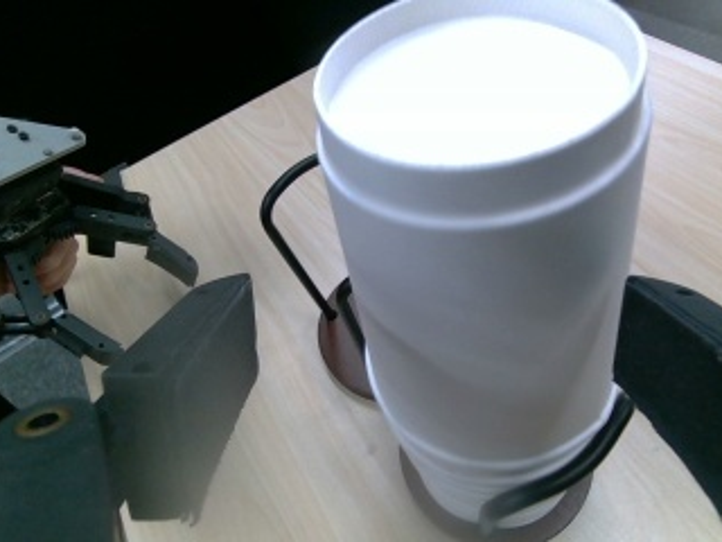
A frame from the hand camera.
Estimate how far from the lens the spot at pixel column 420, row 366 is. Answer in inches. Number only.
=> 5.2
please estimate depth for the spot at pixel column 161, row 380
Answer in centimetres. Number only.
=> 6.7
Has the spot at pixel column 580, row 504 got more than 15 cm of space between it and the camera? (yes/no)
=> yes
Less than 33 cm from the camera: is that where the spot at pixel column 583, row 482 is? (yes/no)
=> yes
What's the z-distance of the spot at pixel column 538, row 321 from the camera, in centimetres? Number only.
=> 11.3
